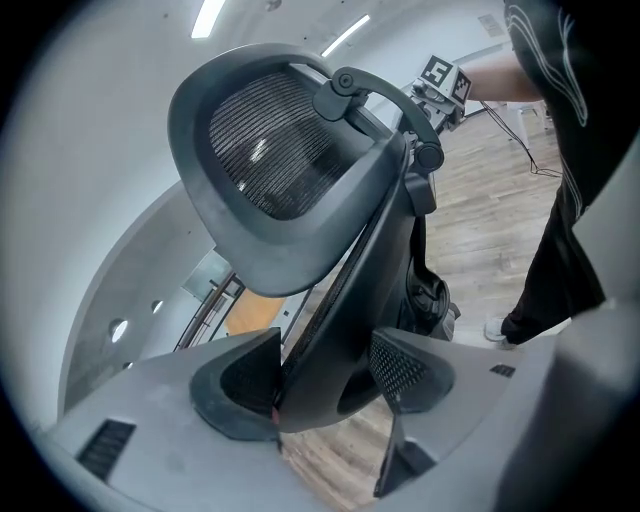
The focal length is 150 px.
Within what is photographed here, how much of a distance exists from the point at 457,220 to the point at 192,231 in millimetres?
6724

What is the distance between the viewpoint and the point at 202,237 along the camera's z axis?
5030 millimetres

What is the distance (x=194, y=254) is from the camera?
5079 millimetres

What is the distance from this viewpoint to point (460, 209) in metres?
1.180

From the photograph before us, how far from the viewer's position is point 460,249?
0.985 meters

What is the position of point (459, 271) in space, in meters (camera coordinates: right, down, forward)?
(1.038, 0.122, 0.908)

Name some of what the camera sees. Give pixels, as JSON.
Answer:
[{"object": "mesh headrest", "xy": [270, 160]}]

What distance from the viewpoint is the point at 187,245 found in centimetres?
443.4

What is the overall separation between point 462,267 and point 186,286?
28.572 feet

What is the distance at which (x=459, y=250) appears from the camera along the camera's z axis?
98.7 cm

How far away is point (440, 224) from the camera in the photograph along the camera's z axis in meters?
1.273

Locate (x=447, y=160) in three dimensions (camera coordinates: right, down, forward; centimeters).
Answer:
(203.8, -154.9, 179.1)

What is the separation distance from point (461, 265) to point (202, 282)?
8.320m

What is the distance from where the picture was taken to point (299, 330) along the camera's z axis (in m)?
1.706
